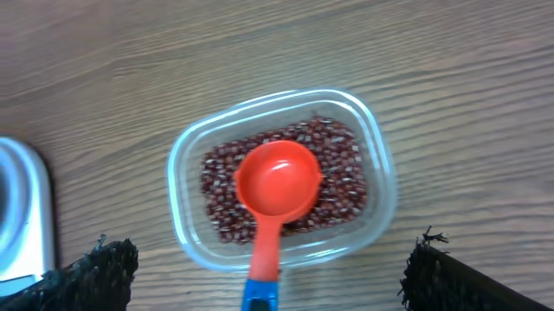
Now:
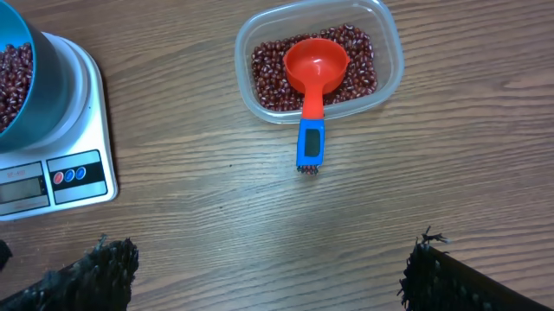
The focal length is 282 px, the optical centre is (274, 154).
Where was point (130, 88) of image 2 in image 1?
[79, 192]
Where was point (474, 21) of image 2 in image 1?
[508, 91]
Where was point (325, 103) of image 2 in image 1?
[297, 223]
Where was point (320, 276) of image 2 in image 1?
out of view
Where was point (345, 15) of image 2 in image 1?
[318, 107]
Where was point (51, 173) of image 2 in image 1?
out of view
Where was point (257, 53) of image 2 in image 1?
[206, 162]
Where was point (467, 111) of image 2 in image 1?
[507, 223]
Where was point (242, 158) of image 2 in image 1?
[202, 284]
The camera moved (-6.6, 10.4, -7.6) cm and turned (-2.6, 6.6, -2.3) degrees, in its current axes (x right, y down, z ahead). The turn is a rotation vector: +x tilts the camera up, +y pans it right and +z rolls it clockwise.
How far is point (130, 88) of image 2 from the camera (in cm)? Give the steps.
In image 1: (79, 192)
Lens distortion: small
With the camera's turn undone = (79, 192) rotated by (2.6, -6.6, 2.3) degrees = (26, 173)
Shift in x = 26 - 130 = -104 px
Pixels from centre = 26 - 274 = -248 px
Depth = (focal length × move right - pixels from centre × move ahead) / shift = (282 × (-6.6) - (-248) × (-7.6)) / (-104) = (-1861.2 - 1884.8) / (-104) = -3746 / (-104) = 36.0 cm
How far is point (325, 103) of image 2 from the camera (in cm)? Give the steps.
In image 1: (297, 223)
Lens distortion: small
With the camera's turn undone = (297, 223) rotated by (2.6, -6.6, 2.3) degrees = (262, 210)
Shift in y = 210 - 103 = 107 px
Pixels from centre = 210 - 154 = 56 px
Depth = (focal length × move down - pixels from centre × move ahead) / shift = (282 × 10.4 - 56 × (-7.6)) / 107 = (2932.8 - (-425.6)) / 107 = 3358.4 / 107 = 31.4 cm
